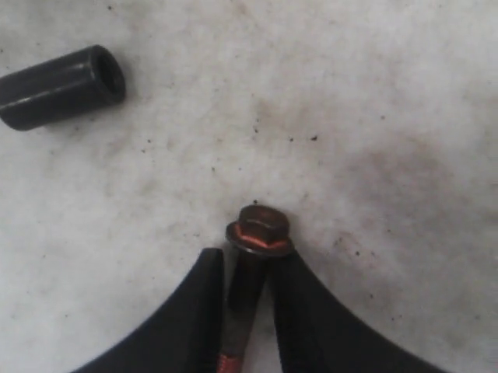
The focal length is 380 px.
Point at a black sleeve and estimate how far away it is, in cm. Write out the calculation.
Location: (63, 87)
Endpoints: (51, 60), (68, 118)
Size in pixels = sqrt((68 - 51)**2 + (118 - 60)**2) = 60 px
True size ~ 1.7 cm
Distance = focal length * true size / size in pixels = 380 * 1.7 / 60 = 10.8 cm
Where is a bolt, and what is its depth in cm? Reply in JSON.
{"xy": [258, 228], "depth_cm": 10.7}
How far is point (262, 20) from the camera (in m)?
0.112
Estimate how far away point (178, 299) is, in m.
0.085
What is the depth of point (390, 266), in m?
0.116
